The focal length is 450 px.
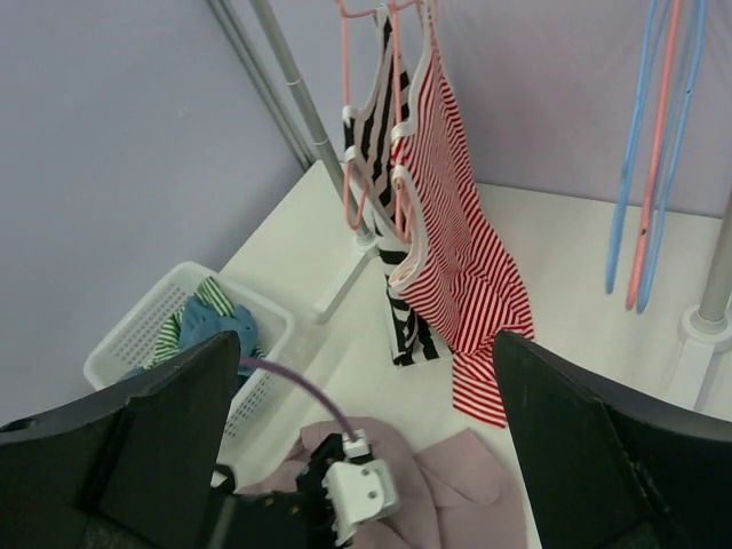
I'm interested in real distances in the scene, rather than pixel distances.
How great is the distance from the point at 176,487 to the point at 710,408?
0.603 m

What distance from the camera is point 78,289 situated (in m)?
0.798

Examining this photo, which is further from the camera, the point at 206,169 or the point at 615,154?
the point at 206,169

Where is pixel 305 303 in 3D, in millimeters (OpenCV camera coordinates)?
(-119, 45, 825)

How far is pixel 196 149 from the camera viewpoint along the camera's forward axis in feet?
2.955

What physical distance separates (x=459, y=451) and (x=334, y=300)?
336mm

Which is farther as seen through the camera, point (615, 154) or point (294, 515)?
point (615, 154)

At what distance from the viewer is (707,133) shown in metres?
0.567

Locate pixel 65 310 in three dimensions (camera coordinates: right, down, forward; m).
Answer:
(-0.543, 0.055, 0.790)

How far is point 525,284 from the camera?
2.279ft

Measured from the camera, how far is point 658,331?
582mm

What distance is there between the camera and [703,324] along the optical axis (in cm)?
53.5

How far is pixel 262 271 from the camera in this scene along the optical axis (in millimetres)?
922

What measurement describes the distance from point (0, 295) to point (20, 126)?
268mm

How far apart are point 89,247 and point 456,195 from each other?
648 millimetres

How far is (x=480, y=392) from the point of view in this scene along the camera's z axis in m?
0.602

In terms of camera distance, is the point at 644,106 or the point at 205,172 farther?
the point at 205,172
